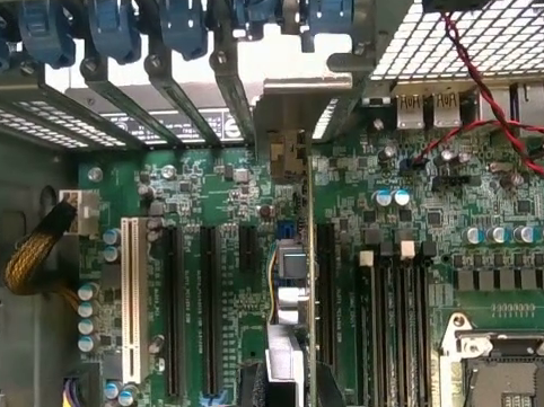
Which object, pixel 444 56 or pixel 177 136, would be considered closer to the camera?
pixel 444 56

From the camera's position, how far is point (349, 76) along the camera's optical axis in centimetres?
13.3

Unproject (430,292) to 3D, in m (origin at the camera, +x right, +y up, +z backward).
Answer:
(0.083, -0.047, -0.235)

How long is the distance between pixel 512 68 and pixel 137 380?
0.750ft

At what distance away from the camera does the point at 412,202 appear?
238 mm

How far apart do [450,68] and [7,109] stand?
0.18m

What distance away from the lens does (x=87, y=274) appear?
0.24 m

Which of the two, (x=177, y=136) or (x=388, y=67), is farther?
(x=177, y=136)

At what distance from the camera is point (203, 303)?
23.6 centimetres

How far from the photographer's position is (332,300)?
0.23 metres

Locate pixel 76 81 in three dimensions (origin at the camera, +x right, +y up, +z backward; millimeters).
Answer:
(-64, 40, -141)

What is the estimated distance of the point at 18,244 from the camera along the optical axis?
19.5cm

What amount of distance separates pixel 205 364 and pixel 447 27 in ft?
0.62

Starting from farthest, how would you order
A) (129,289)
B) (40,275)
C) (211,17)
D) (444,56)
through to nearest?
(129,289)
(40,275)
(444,56)
(211,17)

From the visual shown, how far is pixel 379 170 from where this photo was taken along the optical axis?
0.24m

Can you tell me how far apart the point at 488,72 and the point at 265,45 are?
119mm

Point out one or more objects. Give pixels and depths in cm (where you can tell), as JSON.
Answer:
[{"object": "CPU socket", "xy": [516, 387], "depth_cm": 22.8}, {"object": "gpu", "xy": [290, 273]}]

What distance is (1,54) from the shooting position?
0.422 feet
